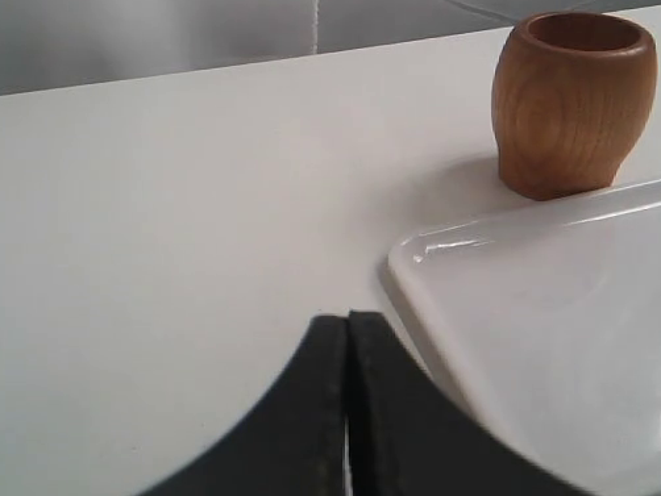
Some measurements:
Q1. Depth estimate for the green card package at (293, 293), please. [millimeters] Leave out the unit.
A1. Not in view.

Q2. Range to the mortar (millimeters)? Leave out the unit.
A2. 354

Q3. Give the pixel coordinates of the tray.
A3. (606, 324)

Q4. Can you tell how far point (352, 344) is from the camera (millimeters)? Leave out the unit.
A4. 103

